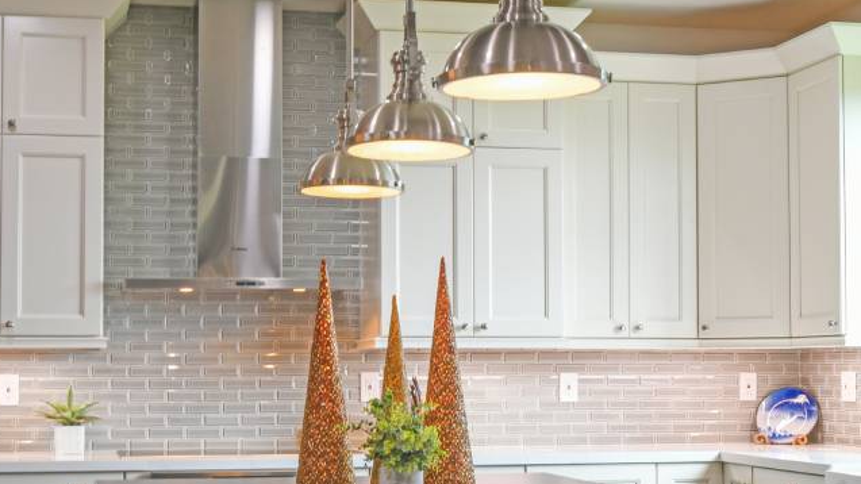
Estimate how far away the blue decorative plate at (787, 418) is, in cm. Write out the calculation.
Edge pixels: (755, 416), (820, 416)
True size ≈ 27.2 cm
Apparent size = 820 - 755 = 65 px
Focal length ≈ 1450 px
Distance from the camera = focal length × true size / apparent size = 1450 × 27.2 / 65 = 606.8 cm
